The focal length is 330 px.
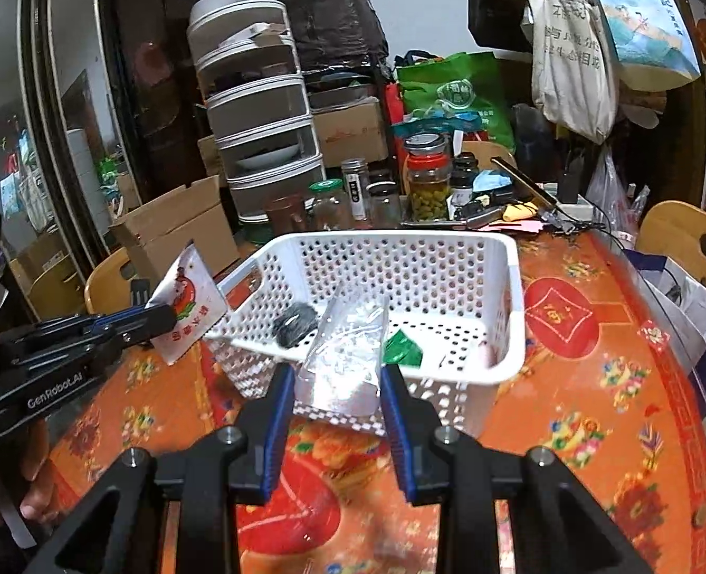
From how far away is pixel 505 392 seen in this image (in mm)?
300

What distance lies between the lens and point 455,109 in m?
0.93

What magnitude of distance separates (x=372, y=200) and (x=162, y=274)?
0.43 meters

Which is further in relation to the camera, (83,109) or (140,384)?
(83,109)

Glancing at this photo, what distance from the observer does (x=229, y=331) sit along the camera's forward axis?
1.138ft

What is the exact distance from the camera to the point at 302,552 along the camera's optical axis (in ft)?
0.65

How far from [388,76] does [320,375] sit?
121.8 centimetres

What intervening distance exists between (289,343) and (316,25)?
106.7cm

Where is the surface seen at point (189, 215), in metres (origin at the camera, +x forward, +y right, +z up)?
(0.574, -0.323, 0.142)

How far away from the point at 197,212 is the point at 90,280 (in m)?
0.32

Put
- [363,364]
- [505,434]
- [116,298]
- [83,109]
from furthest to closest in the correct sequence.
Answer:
[83,109]
[116,298]
[505,434]
[363,364]

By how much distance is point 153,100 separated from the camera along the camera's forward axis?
88.8 cm

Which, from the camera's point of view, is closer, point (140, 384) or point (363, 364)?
point (363, 364)

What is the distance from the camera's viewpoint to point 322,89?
928 millimetres

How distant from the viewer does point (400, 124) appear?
1.03 meters

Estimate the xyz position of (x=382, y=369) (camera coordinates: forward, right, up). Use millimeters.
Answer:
(117, 11, -31)

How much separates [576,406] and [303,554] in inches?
11.56

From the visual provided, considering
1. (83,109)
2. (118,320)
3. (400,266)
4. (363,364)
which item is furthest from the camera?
(83,109)

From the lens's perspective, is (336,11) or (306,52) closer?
(336,11)

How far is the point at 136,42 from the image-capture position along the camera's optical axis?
71.9cm

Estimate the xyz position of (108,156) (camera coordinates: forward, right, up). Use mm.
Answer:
(1545, -1584, 862)

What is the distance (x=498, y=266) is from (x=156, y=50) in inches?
54.21

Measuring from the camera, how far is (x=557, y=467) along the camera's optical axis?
58 mm
